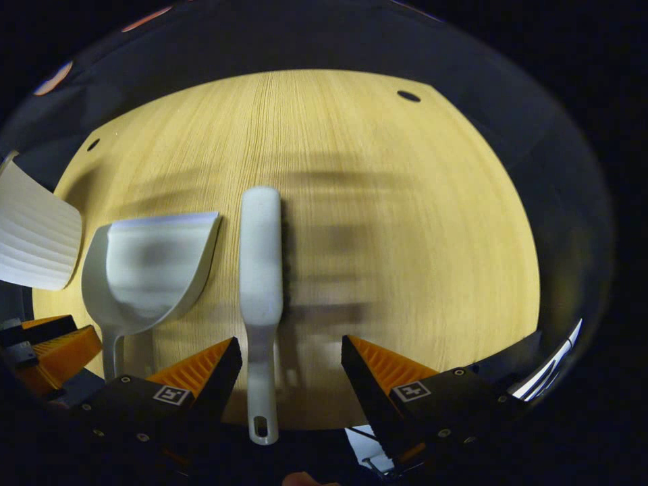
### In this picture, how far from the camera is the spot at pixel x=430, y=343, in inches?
I'd estimate 7.9 in.

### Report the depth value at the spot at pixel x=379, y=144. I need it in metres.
I'd say 0.284 m.

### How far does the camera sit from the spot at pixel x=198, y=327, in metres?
Close to 0.184 m.

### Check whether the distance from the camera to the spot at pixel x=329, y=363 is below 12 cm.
no

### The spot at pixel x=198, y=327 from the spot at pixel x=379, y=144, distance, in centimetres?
Approximately 35.7 cm.

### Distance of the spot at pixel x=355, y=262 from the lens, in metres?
I'd say 0.220 m.

